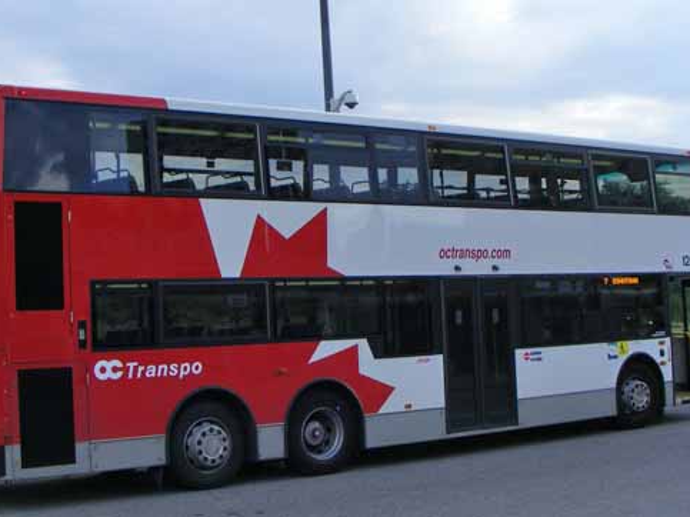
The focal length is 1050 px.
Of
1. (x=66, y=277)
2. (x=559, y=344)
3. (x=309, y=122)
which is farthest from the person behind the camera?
(x=559, y=344)

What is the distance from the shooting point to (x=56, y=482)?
11596 millimetres

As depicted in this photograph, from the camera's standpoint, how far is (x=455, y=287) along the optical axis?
13023 millimetres

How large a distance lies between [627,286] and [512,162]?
2.83m

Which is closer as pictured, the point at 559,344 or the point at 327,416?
the point at 327,416

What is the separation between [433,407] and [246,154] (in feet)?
12.6

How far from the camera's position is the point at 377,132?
12.4 m

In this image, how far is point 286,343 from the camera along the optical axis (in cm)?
1143

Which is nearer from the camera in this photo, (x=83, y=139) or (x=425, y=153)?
(x=83, y=139)

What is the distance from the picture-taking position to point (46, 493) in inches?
422

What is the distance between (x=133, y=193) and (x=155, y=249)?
1.94 ft

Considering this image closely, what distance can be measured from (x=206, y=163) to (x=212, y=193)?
0.32m

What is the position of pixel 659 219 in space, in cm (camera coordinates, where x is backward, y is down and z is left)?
(-1543, -58, -461)

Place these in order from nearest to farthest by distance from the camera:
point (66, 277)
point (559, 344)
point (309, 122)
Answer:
point (66, 277) < point (309, 122) < point (559, 344)

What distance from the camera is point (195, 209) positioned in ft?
35.6

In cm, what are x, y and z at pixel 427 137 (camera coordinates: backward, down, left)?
(-1283, -147, -101)

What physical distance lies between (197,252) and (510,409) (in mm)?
4896

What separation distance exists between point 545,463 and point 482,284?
2.53 meters

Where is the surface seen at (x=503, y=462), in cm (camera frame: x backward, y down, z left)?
(-1208, 234, -182)

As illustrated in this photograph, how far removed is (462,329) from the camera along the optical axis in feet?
42.8

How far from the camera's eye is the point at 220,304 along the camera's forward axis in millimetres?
10970

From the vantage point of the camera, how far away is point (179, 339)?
10.6 m
